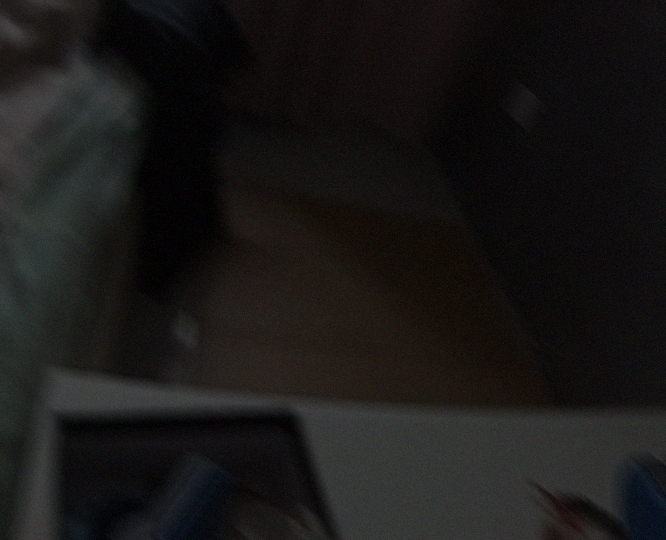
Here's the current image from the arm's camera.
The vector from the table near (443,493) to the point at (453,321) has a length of 86cm.
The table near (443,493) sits 27cm from the camera.
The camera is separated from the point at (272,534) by 20cm.
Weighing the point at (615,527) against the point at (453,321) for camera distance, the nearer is the point at (615,527).
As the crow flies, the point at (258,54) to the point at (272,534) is 143cm.
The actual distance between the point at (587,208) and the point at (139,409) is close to 95cm.
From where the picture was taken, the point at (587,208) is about 98cm away.
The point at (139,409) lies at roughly 27cm from the camera.
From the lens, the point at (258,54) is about 143cm away.
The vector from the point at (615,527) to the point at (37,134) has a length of 53cm.
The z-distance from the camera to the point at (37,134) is 41cm.
